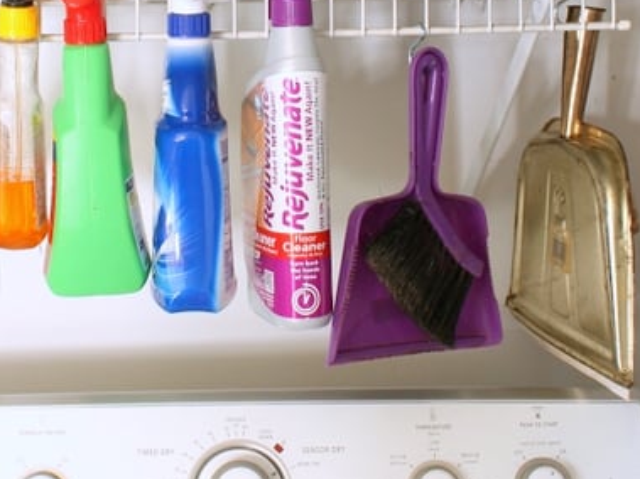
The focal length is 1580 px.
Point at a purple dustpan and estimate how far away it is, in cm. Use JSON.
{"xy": [451, 228], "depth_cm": 133.6}
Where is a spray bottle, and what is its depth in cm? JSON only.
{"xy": [286, 157], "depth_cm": 124.3}
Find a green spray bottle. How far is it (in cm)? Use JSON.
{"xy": [90, 154], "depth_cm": 123.3}
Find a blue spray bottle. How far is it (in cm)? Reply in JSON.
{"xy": [193, 157], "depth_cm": 124.8}
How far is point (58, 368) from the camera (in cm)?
149.2
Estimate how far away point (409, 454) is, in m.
1.28
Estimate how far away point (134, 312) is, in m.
1.49
